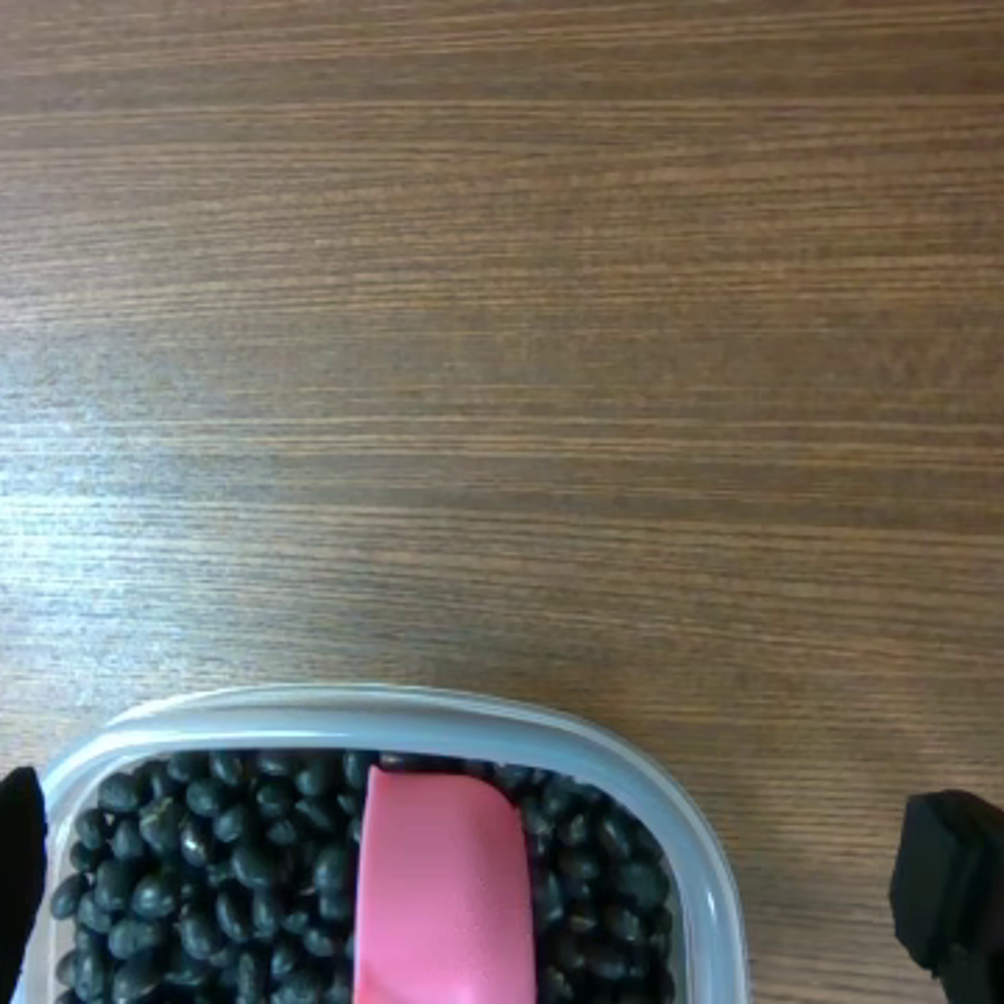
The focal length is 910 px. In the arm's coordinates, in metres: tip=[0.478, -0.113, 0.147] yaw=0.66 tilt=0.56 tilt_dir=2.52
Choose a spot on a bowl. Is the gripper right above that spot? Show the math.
Bowl: at (397, 720)
Going straight down, the gripper lands at: (562, 721)
Gap right in the image ≈ -0.035 m
Gap up in the image ≈ -0.002 m
Image right, in the arm's axes = (cos(yaw), sin(yaw)) = (cos(0.66), sin(0.66)) = (0.790, 0.613)
Image up, in the arm's axes = (-sin(yaw), cos(yaw)) = (-0.613, 0.790)
Move = gap right × image right + gap up × image up = -0.035 × (0.790, 0.613) + (-0.002) × (-0.613, 0.790) = (-0.026, -0.023) m
Goal = tip + move = (0.478, -0.113) + (-0.026, -0.023) = (0.452, -0.136) m
Length of the move = √((-0.026)² + (-0.023)²) = 0.035 m
Lined up (within 0.02 m)? 0.035 ≥ 0.02, so no
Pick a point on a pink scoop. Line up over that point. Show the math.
Pink scoop: at (442, 863)
Going straight down, the gripper lands at: (562, 721)
Gap right in the image ≈ -0.025 m
Gap up in the image ≈ -0.031 m
Image right, in the arm's axes = (cos(yaw), sin(yaw)) = (cos(0.66), sin(0.66)) = (0.790, 0.613)
Image up, in the arm's axes = (-sin(yaw), cos(yaw)) = (-0.613, 0.790)
Move = gap right × image right + gap up × image up = -0.025 × (0.790, 0.613) + (-0.031) × (-0.613, 0.790) = (-0.001, -0.040) m
Goal = tip + move = (0.478, -0.113) + (-0.001, -0.040) = (0.477, -0.153) m
Length of the move = √((-0.001)² + (-0.040)²) = 0.040 m
Lined up already (within 0.02 m)? 0.040 ≥ 0.02, so no
